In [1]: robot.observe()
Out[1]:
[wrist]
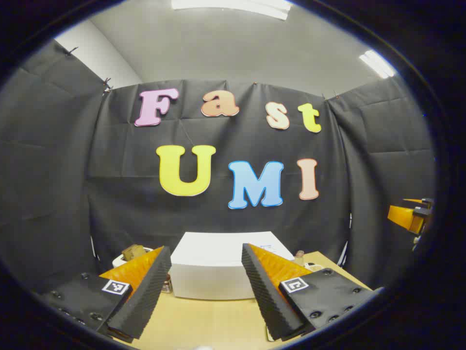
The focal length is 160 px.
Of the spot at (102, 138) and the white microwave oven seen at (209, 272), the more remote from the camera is the spot at (102, 138).
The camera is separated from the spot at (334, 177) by 111.1 centimetres.
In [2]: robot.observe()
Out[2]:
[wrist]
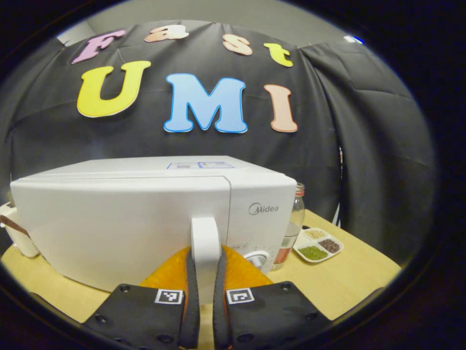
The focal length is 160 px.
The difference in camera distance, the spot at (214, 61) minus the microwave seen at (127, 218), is 48.9 centimetres.
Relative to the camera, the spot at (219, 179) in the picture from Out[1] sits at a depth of 96.0 centimetres.
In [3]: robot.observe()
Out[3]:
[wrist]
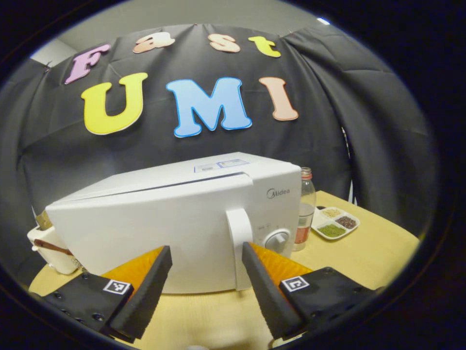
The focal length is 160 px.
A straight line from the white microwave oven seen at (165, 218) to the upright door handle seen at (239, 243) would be 9.1 centimetres long.
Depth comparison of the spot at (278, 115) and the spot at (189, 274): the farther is the spot at (278, 115).
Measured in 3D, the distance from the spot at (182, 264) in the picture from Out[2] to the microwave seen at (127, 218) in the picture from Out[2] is 7.2 centimetres.
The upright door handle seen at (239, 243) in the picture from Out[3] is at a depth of 15.4 centimetres.
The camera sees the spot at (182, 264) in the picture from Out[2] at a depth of 9.7 centimetres.
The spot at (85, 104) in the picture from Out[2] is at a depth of 36.8 centimetres.
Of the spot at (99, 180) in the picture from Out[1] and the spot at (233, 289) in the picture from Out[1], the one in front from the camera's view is the spot at (233, 289) in the picture from Out[1].
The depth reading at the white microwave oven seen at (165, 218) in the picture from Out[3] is 16.4 centimetres.
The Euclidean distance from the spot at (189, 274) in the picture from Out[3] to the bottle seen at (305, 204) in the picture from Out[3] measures 28.1 centimetres.
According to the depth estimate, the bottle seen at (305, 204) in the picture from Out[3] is 31.9 centimetres from the camera.
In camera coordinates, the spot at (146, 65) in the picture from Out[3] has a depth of 52.3 centimetres.
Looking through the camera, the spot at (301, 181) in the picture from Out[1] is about 108.3 centimetres away.
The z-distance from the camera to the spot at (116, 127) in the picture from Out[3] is 50.7 centimetres.
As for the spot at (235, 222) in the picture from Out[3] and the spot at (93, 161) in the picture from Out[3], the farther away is the spot at (93, 161) in the picture from Out[3].
